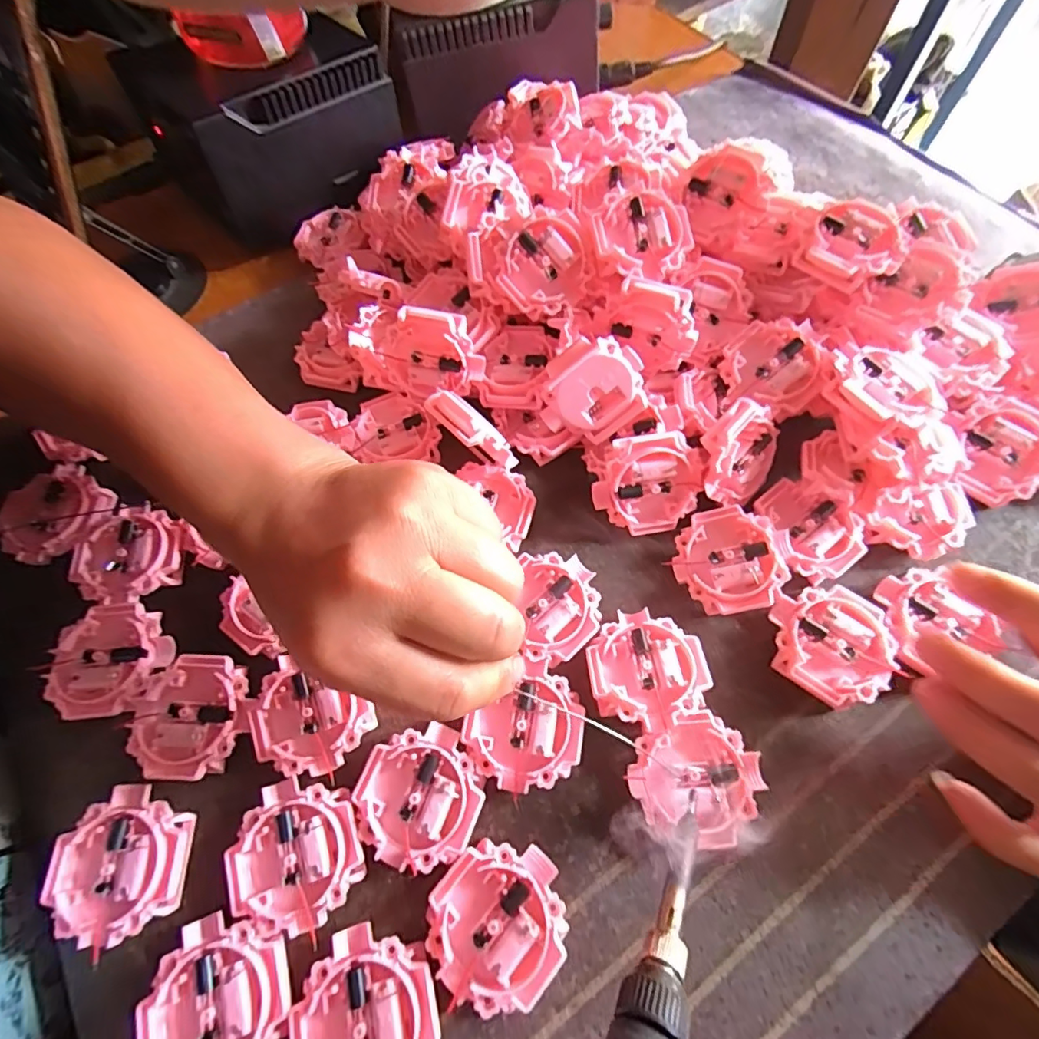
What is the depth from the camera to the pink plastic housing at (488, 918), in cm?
20.7
